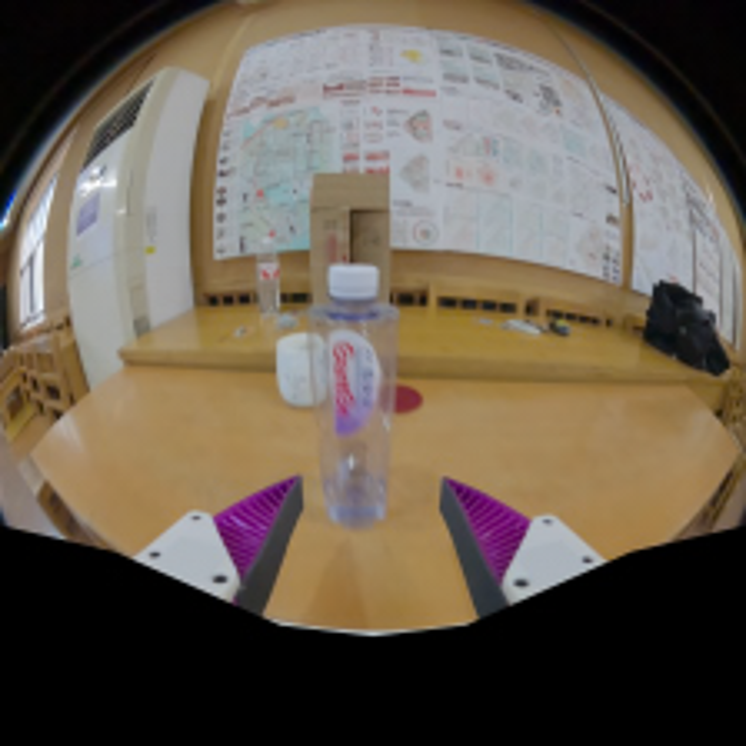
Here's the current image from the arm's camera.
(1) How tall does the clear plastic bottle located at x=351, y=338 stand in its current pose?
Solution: ~22.6 cm
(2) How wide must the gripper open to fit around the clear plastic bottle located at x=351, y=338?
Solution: ~5.4 cm
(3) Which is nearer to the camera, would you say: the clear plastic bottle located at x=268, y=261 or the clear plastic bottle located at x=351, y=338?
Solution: the clear plastic bottle located at x=351, y=338
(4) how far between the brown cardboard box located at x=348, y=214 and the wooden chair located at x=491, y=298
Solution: ~55.9 cm
